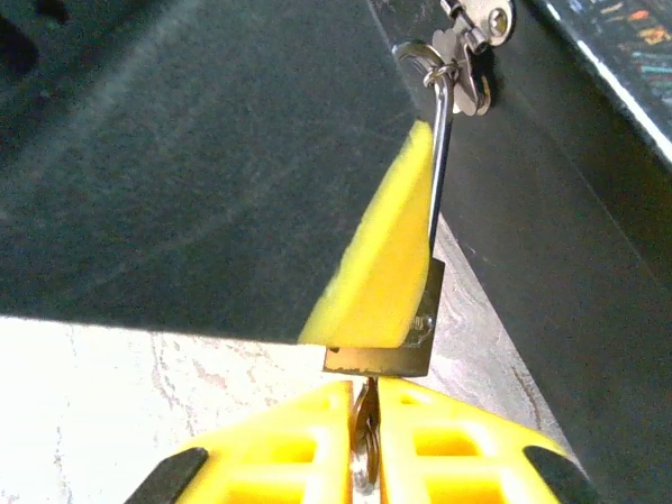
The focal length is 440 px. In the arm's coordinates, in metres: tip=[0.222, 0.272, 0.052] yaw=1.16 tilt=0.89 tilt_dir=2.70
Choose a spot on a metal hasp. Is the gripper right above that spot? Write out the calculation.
Metal hasp: at (471, 11)
Going straight down, the gripper lands at: (366, 401)
Gap right in the image ≈ 0.023 m
Gap up in the image ≈ 0.079 m
Image right, in the arm's axes = (cos(yaw), sin(yaw)) = (cos(1.16), sin(1.16)) = (0.399, 0.917)
Image up, in the arm's axes = (-sin(yaw), cos(yaw)) = (-0.917, 0.399)
Move = gap right * image right + gap up * image up = 0.023 * (0.399, 0.917) + 0.079 * (-0.917, 0.399) = (-0.063, 0.053) m
Goal = tip + move = (0.222, 0.272) + (-0.063, 0.053) = (0.159, 0.325) m
Length of the move = sqrt((-0.063)^2 + 0.053^2) = 0.082 m
Lined up (within 0.02 m)? 0.082 >= 0.02, so no
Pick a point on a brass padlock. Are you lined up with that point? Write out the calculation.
Brass padlock: at (382, 358)
Going straight down, the gripper lands at: (366, 401)
Gap right in the image ≈ 0.003 m
Gap up in the image ≈ 0.007 m
Image right, in the arm's axes = (cos(yaw), sin(yaw)) = (cos(1.16), sin(1.16)) = (0.399, 0.917)
Image up, in the arm's axes = (-sin(yaw), cos(yaw)) = (-0.917, 0.399)
Move = gap right * image right + gap up * image up = 0.003 * (0.399, 0.917) + 0.007 * (-0.917, 0.399) = (-0.005, 0.006) m
Goal = tip + move = (0.222, 0.272) + (-0.005, 0.006) = (0.217, 0.278) m
Length of the move = sqrt((-0.005)^2 + 0.006^2) = 0.008 m
Lined up (within 0.02 m)? 0.008 < 0.02, so yes
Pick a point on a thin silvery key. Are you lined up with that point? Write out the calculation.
Thin silvery key: at (362, 438)
Going straight down, the gripper lands at: (366, 401)
Gap right in the image ≈ -0.001 m
Gap up in the image ≈ -0.007 m
Image right, in the arm's axes = (cos(yaw), sin(yaw)) = (cos(1.16), sin(1.16)) = (0.399, 0.917)
Image up, in the arm's axes = (-sin(yaw), cos(yaw)) = (-0.917, 0.399)
Move = gap right * image right + gap up * image up = -0.001 * (0.399, 0.917) + (-0.007) * (-0.917, 0.399) = (0.006, -0.004) m
Goal = tip + move = (0.222, 0.272) + (0.006, -0.004) = (0.228, 0.268) m
Length of the move = sqrt(0.006^2 + (-0.004)^2) = 0.007 m
Lined up (within 0.02 m)? 0.007 < 0.02, so yes
